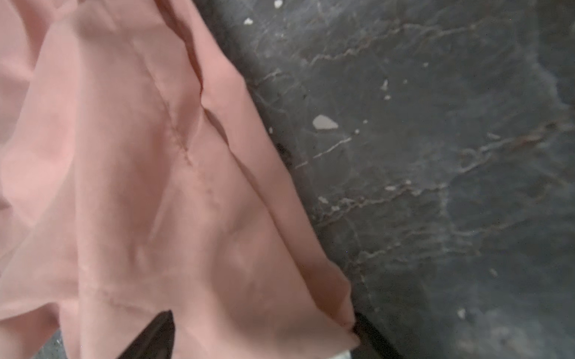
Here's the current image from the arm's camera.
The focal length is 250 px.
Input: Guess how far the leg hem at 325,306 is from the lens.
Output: 9.4 cm.
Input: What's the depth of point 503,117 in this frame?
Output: 7.9 cm.
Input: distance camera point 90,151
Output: 10.0 cm.
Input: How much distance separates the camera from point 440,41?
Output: 8.2 cm.
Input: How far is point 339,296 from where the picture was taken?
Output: 9.5 cm.
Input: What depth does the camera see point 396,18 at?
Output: 8.5 cm.
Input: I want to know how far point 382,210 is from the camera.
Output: 9.1 cm.
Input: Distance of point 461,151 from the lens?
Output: 8.3 cm.
